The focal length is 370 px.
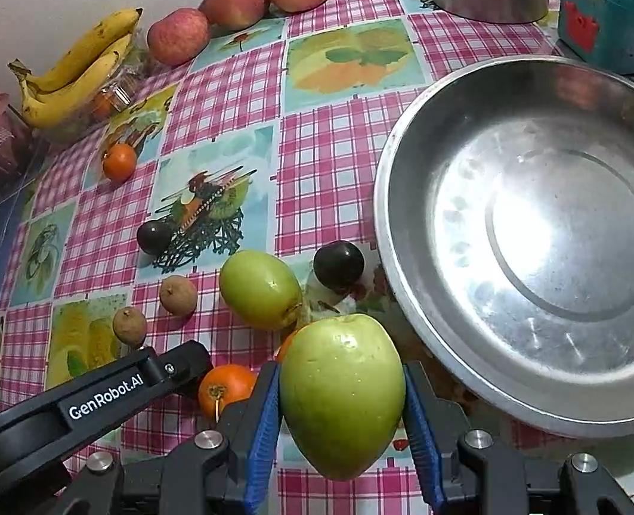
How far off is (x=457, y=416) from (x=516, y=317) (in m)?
0.109

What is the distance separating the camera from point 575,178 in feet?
0.603

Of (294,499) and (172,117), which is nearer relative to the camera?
(294,499)

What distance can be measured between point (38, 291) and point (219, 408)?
0.295 m

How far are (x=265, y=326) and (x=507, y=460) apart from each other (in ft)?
0.470

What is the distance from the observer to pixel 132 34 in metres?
0.378

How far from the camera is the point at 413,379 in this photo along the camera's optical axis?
0.102 metres

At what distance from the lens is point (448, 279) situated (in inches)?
7.23

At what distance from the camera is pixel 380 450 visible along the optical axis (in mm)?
98

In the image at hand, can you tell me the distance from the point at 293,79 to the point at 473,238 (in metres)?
0.208

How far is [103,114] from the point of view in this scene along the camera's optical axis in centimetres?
38.8

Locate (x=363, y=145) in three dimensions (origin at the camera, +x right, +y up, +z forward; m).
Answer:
(0.031, 0.077, 0.242)

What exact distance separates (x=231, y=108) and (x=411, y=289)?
0.784 feet

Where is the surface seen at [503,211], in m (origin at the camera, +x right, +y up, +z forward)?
(0.107, 0.028, 0.192)

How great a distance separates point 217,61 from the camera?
355 millimetres

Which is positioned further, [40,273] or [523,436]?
[40,273]

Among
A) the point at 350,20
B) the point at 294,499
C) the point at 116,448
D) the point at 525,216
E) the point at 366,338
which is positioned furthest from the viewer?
the point at 350,20

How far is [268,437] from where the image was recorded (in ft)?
0.285

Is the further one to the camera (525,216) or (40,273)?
(40,273)

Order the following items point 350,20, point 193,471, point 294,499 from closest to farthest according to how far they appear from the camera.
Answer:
point 193,471
point 294,499
point 350,20

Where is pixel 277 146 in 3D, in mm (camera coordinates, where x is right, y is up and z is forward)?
(-30, 84, 268)

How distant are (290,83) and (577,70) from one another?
22.9 centimetres

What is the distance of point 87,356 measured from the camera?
25.1 cm
